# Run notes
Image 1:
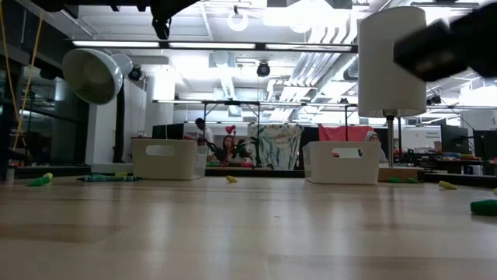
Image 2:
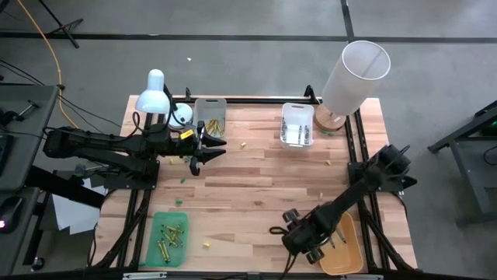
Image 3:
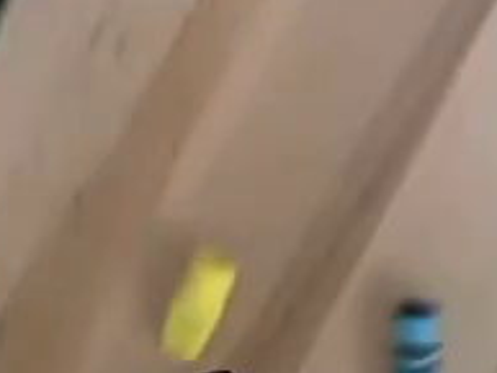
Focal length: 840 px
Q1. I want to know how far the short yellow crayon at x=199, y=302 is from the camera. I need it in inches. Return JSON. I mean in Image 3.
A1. {"estimate_in": 6.9}

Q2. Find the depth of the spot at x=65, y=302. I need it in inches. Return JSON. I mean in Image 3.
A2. {"estimate_in": 7.2}

